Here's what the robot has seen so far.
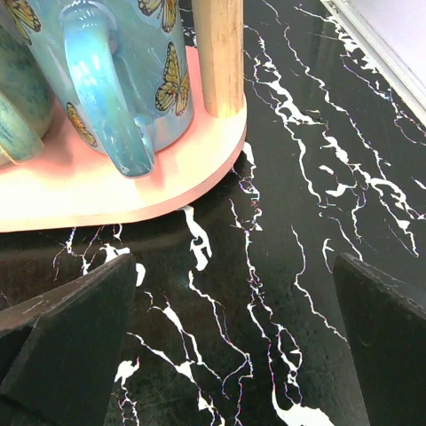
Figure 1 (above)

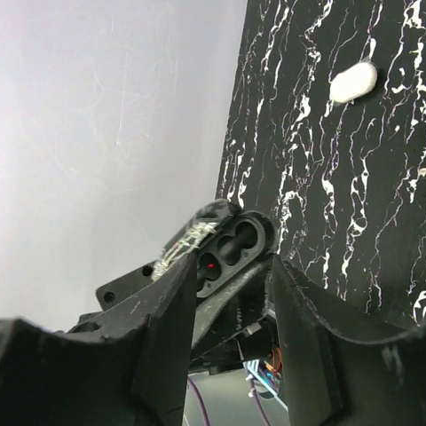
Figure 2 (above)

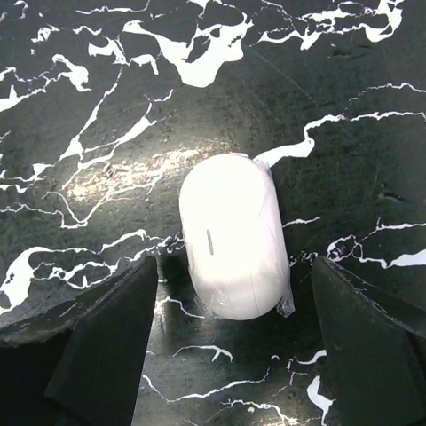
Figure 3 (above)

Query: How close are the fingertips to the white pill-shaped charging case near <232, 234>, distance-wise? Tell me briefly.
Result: About 20 millimeters straight-line.
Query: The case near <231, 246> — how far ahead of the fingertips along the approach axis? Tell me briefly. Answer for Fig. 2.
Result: Around 25 millimeters forward.
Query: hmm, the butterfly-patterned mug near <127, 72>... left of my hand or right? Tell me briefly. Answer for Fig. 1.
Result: That's left.
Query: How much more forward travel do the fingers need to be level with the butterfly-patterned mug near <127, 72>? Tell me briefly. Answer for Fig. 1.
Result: About 87 millimeters along the axis.
